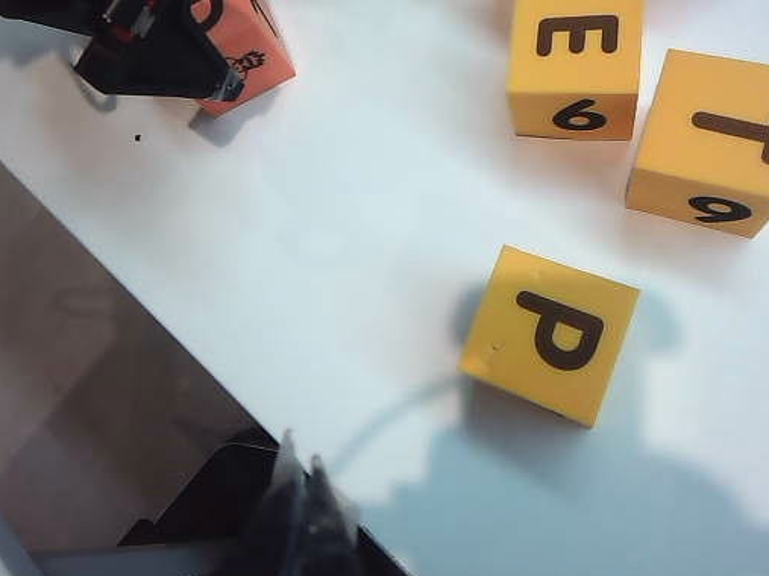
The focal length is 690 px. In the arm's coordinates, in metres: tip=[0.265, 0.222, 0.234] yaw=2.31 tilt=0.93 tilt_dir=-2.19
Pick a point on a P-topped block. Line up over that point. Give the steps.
P-topped block: pixel (549, 328)
Where the gripper would land: (485, 476)
Error right in the image ~ 0.031 m
Error up in the image ~ 0.050 m
Image right, in the arm's axes = (cos(yaw), sin(yaw)) = (cos(2.31), sin(2.31)) = (-0.674, 0.739)
Image up, in the arm's axes = (-sin(yaw), cos(yaw)) = (-0.739, -0.674)
Move = error right * image right + error up * image up = 0.031 * (-0.674, 0.739) + 0.050 * (-0.739, -0.674) = (-0.058, -0.011) m
Target = tip + move = (0.265, 0.222) + (-0.058, -0.011) = (0.207, 0.211) m
Length of the move = sqrt((-0.058)**2 + (-0.011)**2) = 0.059 m
Lined up before the move (within 0.02 m)? 0.059 >= 0.02, so no
